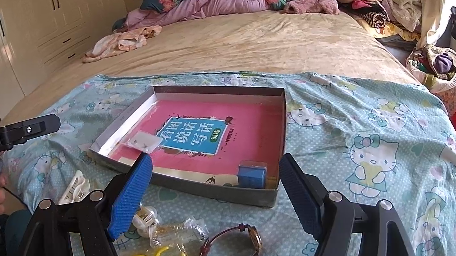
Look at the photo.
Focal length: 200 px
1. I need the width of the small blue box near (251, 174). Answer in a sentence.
The physical width of the small blue box near (251, 174) comes out to 3.2 cm.
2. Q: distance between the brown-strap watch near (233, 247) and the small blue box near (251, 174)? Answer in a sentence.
The distance from the brown-strap watch near (233, 247) to the small blue box near (251, 174) is 9.1 cm.
